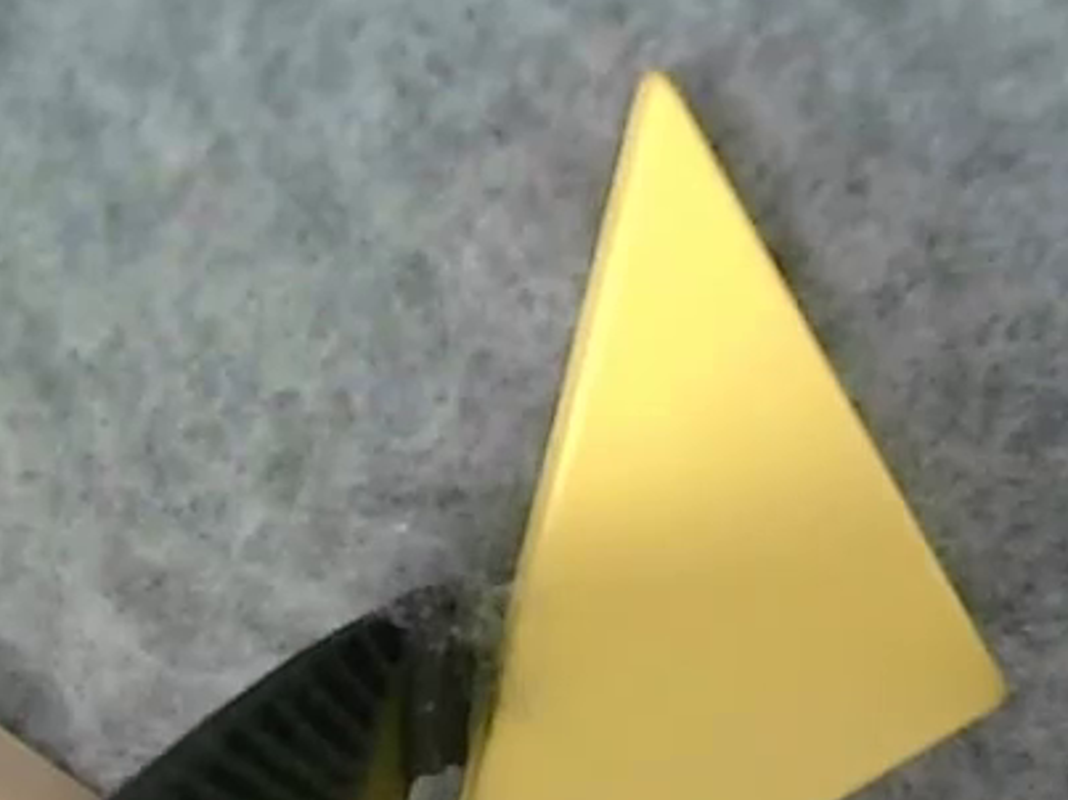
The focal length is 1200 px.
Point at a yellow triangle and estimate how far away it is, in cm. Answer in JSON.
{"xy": [740, 634], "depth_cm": 11.3}
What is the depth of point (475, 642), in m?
0.116
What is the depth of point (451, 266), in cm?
10.9
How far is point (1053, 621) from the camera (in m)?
0.125
